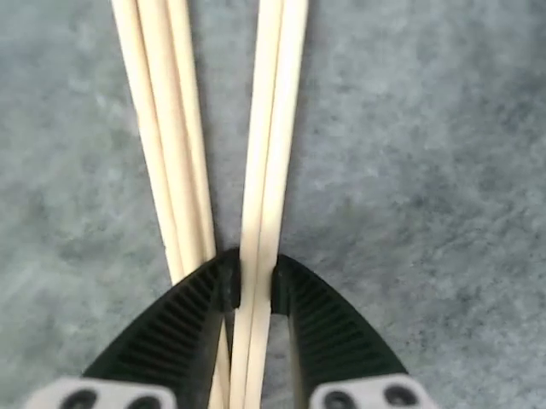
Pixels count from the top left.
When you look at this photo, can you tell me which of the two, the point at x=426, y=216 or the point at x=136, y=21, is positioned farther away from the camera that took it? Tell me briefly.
the point at x=426, y=216

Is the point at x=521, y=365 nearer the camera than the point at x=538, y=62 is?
no

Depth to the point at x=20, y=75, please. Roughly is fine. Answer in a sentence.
That's 98 mm.

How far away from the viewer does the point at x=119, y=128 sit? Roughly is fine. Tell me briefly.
Looks like 108 mm.

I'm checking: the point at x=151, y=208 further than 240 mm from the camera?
no

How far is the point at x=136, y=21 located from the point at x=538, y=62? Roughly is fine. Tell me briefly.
About 108 mm apart.

